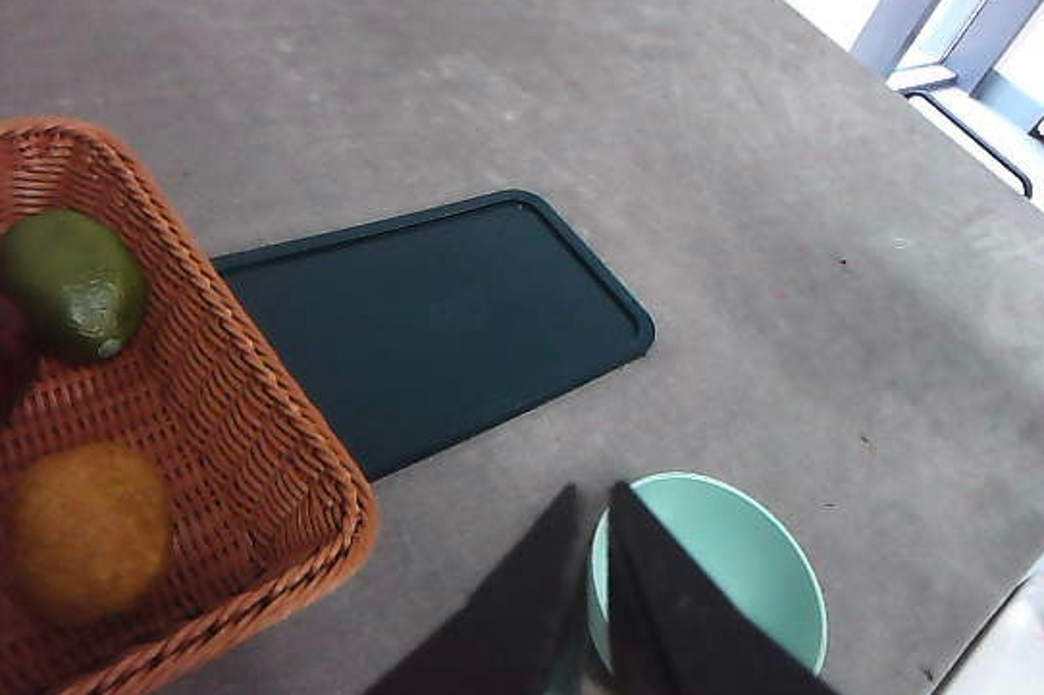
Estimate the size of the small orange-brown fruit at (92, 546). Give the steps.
Physical size ≈ 6.9 cm
Endpoints: (92, 443), (92, 622)
Size in pixels = 622 − 443 = 179 px
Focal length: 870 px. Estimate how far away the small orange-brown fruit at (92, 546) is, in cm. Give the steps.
Distance = focal length × physical size ÷ size in pixels = 870 × 6.9 ÷ 179 = 33.5 cm
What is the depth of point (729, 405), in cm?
57.8
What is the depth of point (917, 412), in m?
0.646
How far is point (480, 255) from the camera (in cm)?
58.4
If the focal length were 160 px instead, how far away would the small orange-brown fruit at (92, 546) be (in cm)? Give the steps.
Distance = focal length × physical size ÷ size in pixels = 160 × 6.9 ÷ 179 = 6.2 cm
